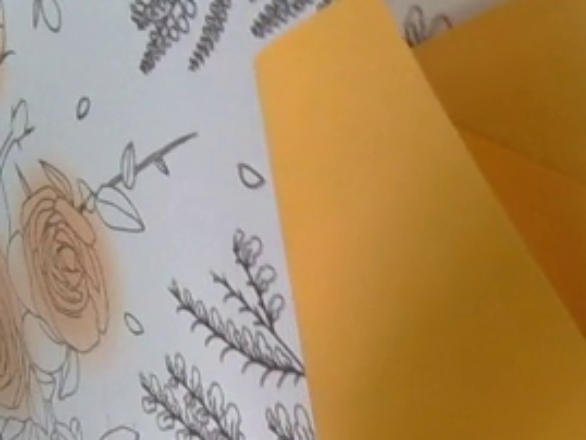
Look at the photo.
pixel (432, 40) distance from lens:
2.8 inches.
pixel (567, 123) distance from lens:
2.5 inches.
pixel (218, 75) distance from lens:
3.8 inches.
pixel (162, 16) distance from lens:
4.0 inches.
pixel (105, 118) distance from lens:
4.6 inches.
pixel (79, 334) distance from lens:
5.4 inches.
